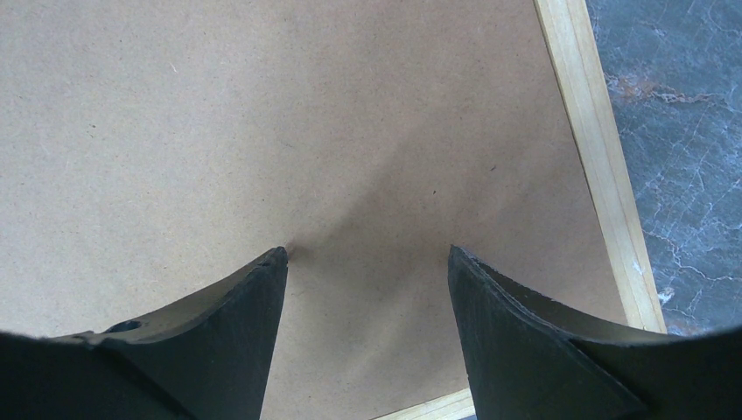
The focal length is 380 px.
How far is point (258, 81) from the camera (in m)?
0.147
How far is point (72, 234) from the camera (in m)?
0.160
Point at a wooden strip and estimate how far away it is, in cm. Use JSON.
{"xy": [596, 153], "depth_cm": 15.5}
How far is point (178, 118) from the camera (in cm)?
14.8
